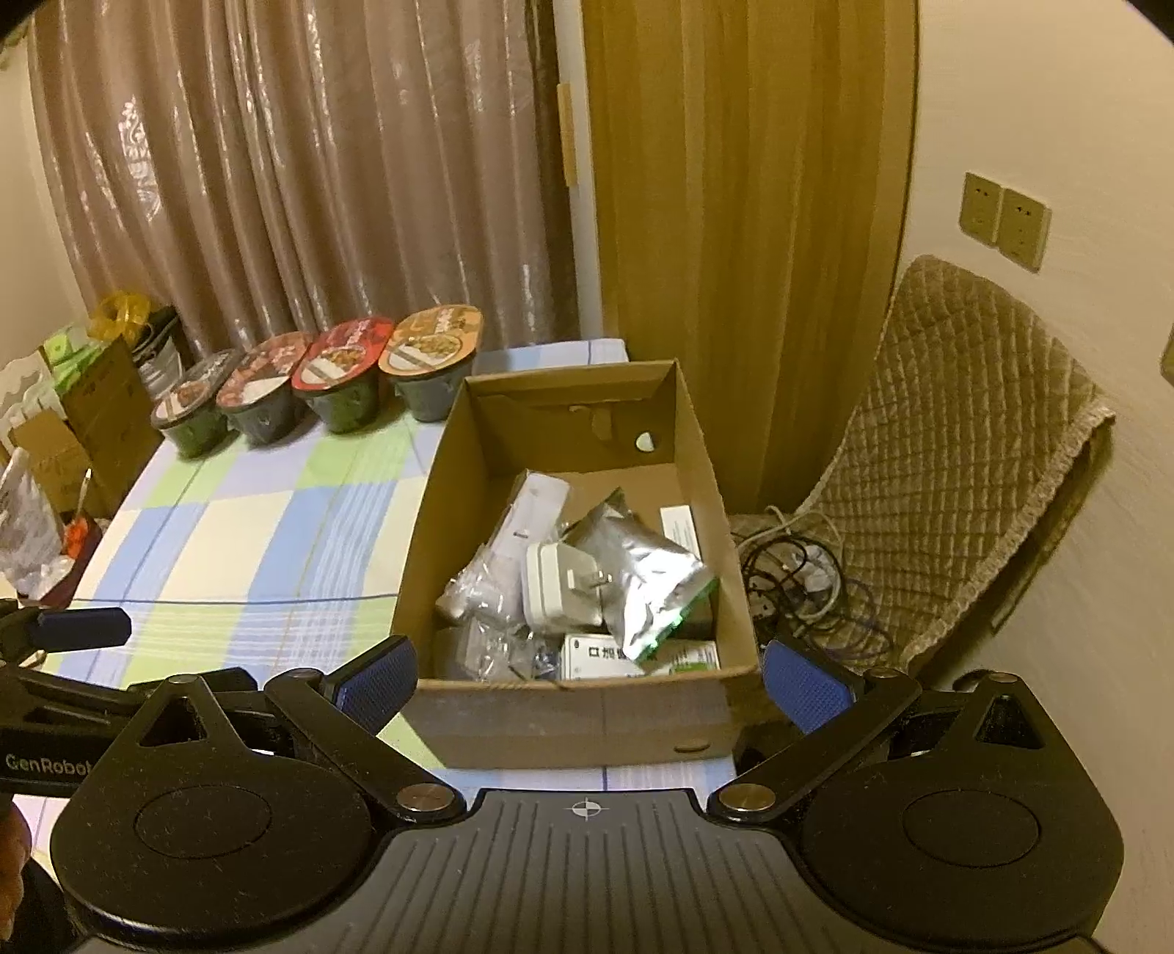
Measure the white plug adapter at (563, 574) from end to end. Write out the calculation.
Real size ~ 6.4 cm
Edges: (563, 542), (563, 633)
Size in pixels = 633 - 542 = 91 px
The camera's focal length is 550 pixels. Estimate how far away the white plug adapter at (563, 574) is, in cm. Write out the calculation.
Distance = focal length * real size / size in pixels = 550 * 6.4 / 91 = 38.7 cm
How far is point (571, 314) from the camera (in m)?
1.644
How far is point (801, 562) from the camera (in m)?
0.821
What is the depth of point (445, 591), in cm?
37.9
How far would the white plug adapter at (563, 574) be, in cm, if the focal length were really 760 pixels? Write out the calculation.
Distance = focal length * real size / size in pixels = 760 * 6.4 / 91 = 53.5 cm
